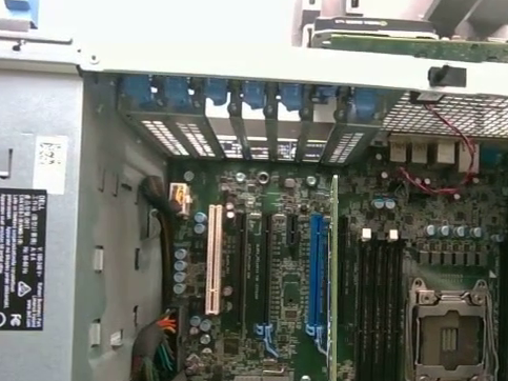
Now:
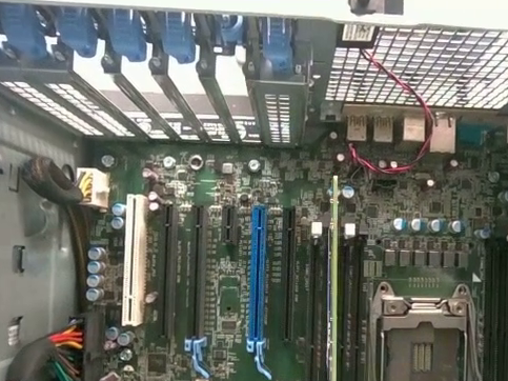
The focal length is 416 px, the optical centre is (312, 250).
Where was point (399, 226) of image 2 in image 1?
[431, 232]
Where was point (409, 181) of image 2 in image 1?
[439, 194]
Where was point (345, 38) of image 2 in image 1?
[419, 99]
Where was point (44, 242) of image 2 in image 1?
[149, 245]
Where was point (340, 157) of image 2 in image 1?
[384, 175]
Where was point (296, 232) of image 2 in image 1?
[346, 236]
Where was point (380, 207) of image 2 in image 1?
[415, 216]
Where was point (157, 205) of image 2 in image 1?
[233, 214]
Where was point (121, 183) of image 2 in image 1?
[200, 195]
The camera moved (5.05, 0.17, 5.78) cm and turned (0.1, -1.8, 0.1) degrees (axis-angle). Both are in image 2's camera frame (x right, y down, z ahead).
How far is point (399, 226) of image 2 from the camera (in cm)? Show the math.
Same point in image 1: (431, 232)
Lens distortion: small
Corrected for the turn = (431, 232) rotated by (-0.1, 1.8, -0.1) degrees = (445, 232)
Shift in x = 445 - 399 = 46 px
Pixels from centre = 445 - 312 = 133 px
Depth = (focal length · move right - pixels from centre · move ahead) / shift = (416 · 5.05 - 133 · 5.78) / 46 = (2100.8 - 768.74) / 46 = 1332.06 / 46 = 29.0 cm
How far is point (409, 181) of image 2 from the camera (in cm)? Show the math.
Same point in image 1: (439, 194)
Lens distortion: small
Corrected for the turn = (439, 194) rotated by (-0.1, 1.8, -0.1) degrees = (453, 194)
Shift in x = 453 - 409 = 44 px
Pixels from centre = 453 - 312 = 141 px
Depth = (focal length · move right - pixels from centre · move ahead) / shift = (416 · 5.05 - 141 · 5.78) / 44 = (2100.8 - 814.98) / 44 = 1285.82 / 44 = 29.2 cm
